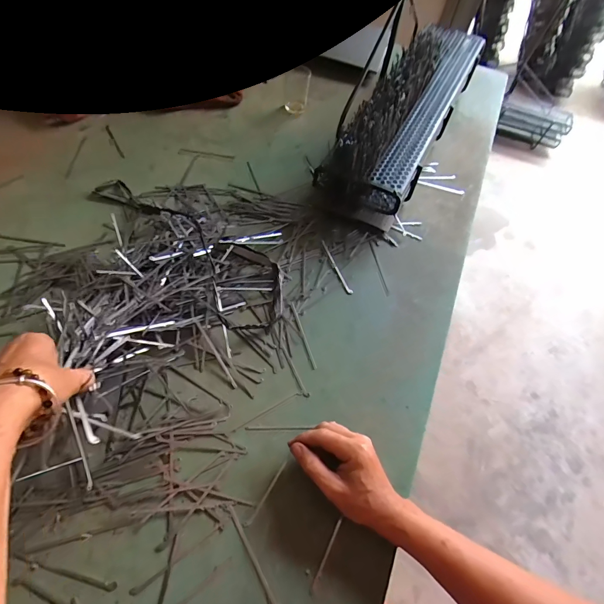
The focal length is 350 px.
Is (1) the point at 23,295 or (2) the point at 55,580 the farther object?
(1) the point at 23,295

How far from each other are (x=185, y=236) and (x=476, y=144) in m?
0.66

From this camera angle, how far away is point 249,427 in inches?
17.11

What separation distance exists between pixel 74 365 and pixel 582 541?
1.30m

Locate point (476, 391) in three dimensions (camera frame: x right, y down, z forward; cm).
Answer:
(56.0, 28.8, 113.5)

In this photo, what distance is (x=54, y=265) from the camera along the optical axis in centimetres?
53.4

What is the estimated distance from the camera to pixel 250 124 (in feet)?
2.52

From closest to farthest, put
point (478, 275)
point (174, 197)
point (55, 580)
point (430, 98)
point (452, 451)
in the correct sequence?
1. point (55, 580)
2. point (174, 197)
3. point (430, 98)
4. point (452, 451)
5. point (478, 275)

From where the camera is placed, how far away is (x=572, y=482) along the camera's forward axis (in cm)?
103.0

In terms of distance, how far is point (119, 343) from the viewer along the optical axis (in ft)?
1.37

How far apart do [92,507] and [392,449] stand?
0.34 metres

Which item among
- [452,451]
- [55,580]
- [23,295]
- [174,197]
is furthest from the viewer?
[452,451]

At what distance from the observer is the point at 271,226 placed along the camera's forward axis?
23.82 inches

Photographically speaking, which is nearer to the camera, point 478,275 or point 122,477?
point 122,477

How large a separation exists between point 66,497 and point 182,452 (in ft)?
0.41

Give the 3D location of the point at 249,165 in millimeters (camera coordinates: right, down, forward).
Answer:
(-104, -268, 697)

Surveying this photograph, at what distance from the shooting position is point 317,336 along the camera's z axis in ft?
1.66

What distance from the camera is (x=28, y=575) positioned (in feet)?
1.14

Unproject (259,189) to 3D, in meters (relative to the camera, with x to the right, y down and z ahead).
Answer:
(-0.079, -0.210, 0.659)

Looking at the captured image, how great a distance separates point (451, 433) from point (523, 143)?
1.73 m

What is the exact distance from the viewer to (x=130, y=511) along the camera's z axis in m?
0.38

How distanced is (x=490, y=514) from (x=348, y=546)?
82.0 cm
